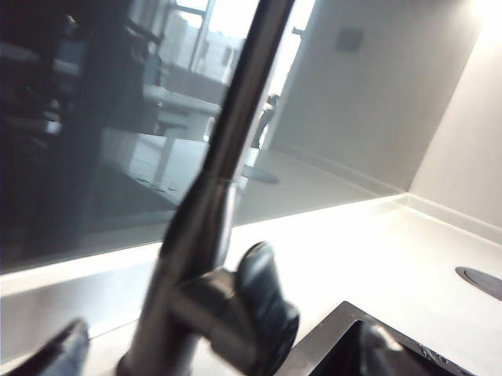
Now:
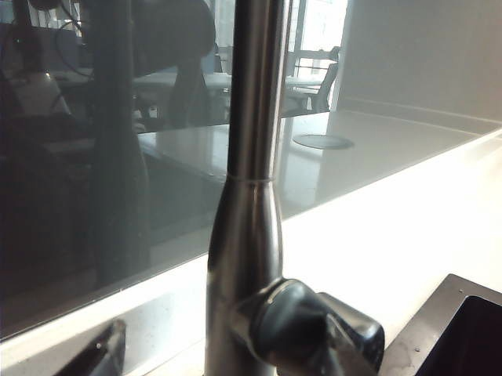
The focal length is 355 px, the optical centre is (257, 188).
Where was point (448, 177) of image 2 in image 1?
[350, 225]
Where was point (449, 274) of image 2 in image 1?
[344, 301]
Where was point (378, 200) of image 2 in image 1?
[294, 231]
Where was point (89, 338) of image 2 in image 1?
[19, 301]
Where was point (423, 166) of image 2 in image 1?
[333, 211]
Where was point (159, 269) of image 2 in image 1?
[93, 252]
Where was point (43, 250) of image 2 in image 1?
out of view
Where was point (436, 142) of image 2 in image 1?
[345, 193]
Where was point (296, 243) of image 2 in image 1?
hidden
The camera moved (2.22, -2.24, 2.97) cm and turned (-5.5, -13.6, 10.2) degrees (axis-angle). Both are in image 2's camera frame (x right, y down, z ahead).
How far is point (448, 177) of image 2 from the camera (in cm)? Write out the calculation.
Same point in image 1: (350, 225)
Lens distortion: small
Corrected for the turn = (350, 225) rotated by (5.5, 13.6, -10.2) degrees = (450, 166)
Disparity in y = 166 - 177 = -11 px
Pixels from centre = 166 - 188 = -22 px
Depth = (focal length · move down - pixels from centre · move ahead) / disparity = (355 · (-2.24) - (-22) · 2.97) / (-11) = (-795.2 - (-65.34)) / (-11) = -729.86 / (-11) = 66.4 cm
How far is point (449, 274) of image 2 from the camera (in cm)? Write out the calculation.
Same point in image 1: (344, 301)
Lens distortion: small
Corrected for the turn = (344, 301) rotated by (5.5, 13.6, -10.2) degrees = (455, 248)
Disparity in y = 248 - 274 = -26 px
Pixels from centre = 248 - 188 = 60 px
Depth = (focal length · move down - pixels from centre · move ahead) / disparity = (355 · (-2.24) - 60 · 2.97) / (-26) = (-795.2 - 178.2) / (-26) = -973.4 / (-26) = 37.4 cm
